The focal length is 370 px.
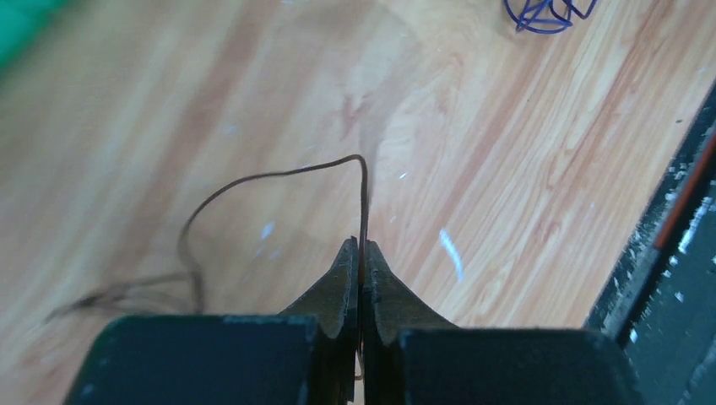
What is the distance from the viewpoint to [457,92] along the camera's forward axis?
0.21 m

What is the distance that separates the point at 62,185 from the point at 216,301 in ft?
0.30

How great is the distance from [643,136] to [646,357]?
15.4cm

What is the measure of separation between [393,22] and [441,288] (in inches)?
5.98

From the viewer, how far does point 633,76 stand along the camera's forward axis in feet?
0.75

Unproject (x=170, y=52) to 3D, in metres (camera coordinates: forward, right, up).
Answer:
(0.173, -0.093, 0.074)

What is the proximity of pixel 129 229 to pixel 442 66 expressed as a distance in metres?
0.18

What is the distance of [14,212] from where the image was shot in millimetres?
167

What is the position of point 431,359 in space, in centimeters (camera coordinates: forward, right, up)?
(3.2, 0.6, -1.3)

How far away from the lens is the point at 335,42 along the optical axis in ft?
0.62

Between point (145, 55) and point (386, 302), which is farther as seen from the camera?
point (145, 55)

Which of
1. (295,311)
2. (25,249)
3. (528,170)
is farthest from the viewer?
(528,170)

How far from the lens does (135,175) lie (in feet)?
0.58

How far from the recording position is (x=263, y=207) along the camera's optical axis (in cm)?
19.0

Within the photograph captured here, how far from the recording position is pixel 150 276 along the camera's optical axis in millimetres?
182

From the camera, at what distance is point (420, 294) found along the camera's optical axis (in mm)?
214

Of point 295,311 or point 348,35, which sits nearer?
point 295,311
